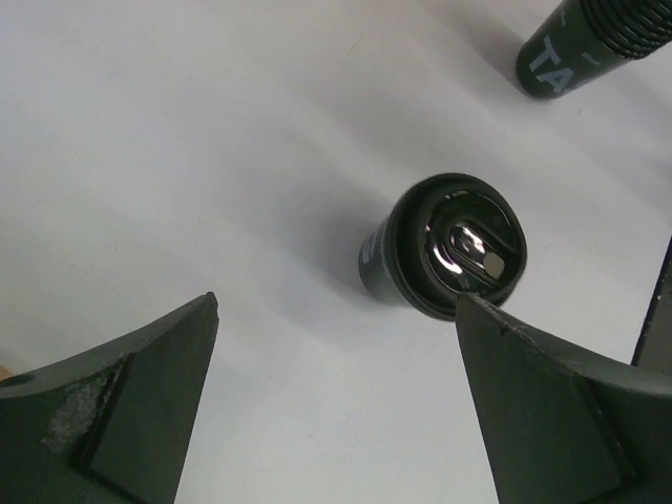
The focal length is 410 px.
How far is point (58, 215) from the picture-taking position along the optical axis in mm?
269

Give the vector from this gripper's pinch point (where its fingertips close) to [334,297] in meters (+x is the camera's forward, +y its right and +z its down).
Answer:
(0.168, -0.002, 0.015)

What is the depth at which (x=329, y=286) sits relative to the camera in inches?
12.51

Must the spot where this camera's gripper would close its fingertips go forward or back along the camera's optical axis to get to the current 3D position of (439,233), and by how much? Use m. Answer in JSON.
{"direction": "forward", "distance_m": 0.078}

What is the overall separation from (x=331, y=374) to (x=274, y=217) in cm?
12.6

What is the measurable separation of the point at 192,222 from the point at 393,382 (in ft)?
0.637

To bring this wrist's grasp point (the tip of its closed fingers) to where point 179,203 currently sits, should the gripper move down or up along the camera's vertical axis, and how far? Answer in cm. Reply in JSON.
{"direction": "up", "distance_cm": 5.5}

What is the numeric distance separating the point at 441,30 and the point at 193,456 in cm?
42.2

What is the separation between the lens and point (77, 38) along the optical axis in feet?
0.960

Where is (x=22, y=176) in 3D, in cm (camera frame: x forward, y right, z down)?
(26.7, -20.9, -5.1)

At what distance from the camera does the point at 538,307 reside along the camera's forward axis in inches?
14.80

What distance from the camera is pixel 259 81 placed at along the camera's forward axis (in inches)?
12.98

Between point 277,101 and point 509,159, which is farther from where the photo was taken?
point 509,159

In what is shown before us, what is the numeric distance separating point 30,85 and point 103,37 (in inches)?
2.41

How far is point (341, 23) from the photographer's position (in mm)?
363

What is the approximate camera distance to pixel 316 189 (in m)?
0.329

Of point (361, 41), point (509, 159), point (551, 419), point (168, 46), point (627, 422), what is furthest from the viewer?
point (509, 159)

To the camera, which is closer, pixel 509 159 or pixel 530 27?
pixel 509 159

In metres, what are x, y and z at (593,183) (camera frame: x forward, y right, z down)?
(0.425, 0.266, -0.075)

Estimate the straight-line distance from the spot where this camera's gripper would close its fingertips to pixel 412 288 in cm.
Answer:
9.1

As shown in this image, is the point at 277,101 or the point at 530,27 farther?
the point at 530,27

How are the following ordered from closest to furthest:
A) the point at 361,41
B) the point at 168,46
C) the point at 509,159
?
1. the point at 168,46
2. the point at 361,41
3. the point at 509,159

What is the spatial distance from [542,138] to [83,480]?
0.452 metres

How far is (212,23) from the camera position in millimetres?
326

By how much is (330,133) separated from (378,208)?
74 millimetres

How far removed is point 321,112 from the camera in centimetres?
34.2

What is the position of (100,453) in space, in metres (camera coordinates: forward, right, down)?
(0.077, -0.046, 0.038)
